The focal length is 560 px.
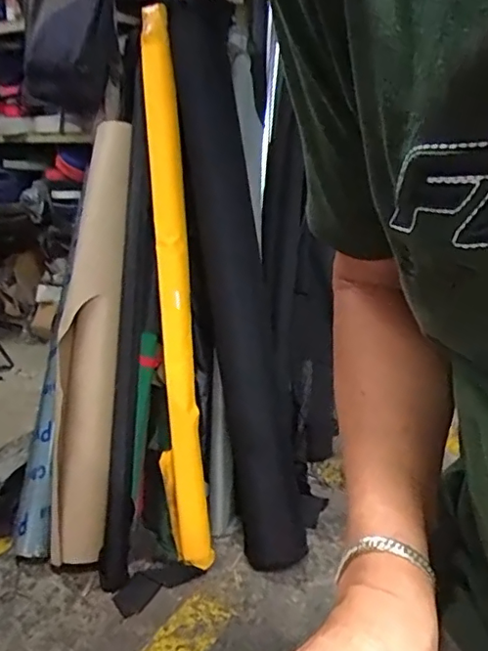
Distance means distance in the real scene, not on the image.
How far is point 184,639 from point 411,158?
1406mm

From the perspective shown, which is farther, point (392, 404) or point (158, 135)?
point (158, 135)

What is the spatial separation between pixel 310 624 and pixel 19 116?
1.883m

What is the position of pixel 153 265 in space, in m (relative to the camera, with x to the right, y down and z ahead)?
(-0.274, -0.181, 1.688)

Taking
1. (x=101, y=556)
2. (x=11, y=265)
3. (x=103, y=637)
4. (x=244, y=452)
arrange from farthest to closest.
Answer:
(x=11, y=265)
(x=244, y=452)
(x=101, y=556)
(x=103, y=637)

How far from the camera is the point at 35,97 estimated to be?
75.74 inches

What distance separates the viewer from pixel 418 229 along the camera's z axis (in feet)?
0.791

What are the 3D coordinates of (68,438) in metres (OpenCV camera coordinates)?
(-0.487, 0.314, 1.558)

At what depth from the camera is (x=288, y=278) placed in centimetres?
186.5

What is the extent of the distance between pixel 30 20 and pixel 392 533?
6.423ft

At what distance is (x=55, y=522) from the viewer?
1558 millimetres

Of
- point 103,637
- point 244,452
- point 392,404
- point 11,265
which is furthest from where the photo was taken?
point 11,265

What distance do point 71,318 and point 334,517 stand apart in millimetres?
990

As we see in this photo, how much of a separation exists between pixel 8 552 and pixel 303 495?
906 mm

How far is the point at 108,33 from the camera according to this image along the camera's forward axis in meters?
1.738

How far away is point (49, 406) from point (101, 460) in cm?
24.7

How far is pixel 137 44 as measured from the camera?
1.769 m

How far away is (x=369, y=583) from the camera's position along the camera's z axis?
273 millimetres

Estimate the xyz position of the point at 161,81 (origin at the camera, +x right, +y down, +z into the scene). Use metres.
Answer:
(-0.249, -0.740, 1.701)

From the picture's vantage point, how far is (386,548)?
0.914 feet

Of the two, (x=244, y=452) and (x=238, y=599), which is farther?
(x=244, y=452)

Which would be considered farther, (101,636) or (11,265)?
(11,265)

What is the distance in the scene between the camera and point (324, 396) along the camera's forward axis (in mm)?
1965
